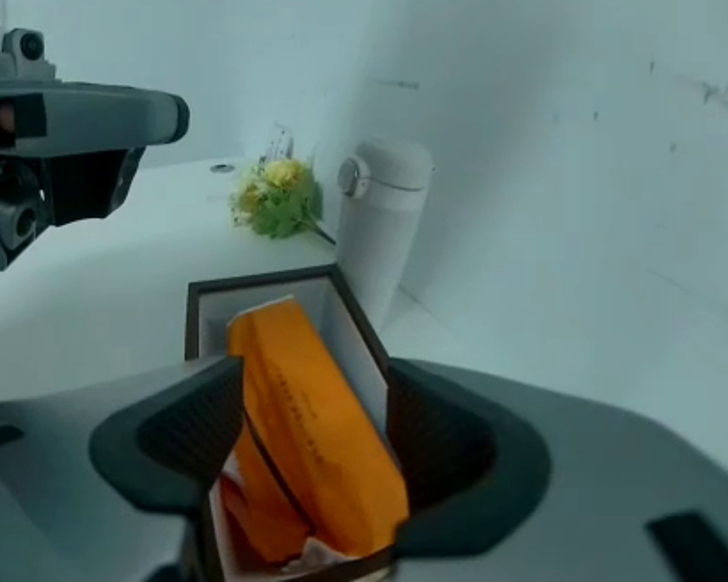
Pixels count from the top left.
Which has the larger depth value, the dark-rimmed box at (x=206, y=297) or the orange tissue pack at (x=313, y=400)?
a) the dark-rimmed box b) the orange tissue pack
a)
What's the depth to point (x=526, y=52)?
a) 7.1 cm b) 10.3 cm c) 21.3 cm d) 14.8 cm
d)
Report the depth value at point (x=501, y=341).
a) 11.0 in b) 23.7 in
a)
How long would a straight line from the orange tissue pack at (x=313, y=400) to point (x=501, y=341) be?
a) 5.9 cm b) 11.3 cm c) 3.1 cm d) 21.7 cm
d)
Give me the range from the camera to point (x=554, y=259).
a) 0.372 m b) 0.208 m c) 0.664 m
b)
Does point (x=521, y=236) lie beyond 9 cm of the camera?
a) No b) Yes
b)
